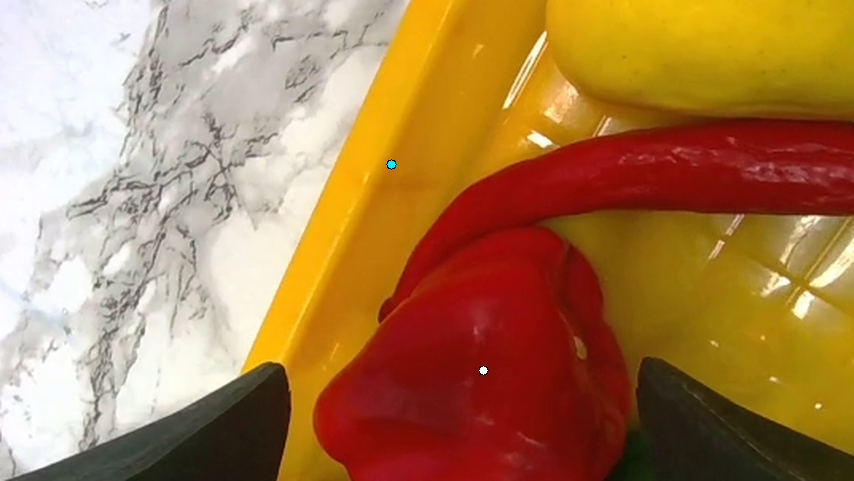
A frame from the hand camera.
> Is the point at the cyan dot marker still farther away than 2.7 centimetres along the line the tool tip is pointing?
yes
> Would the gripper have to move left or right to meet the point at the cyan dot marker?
left
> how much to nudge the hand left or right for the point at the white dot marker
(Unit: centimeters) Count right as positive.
0.5
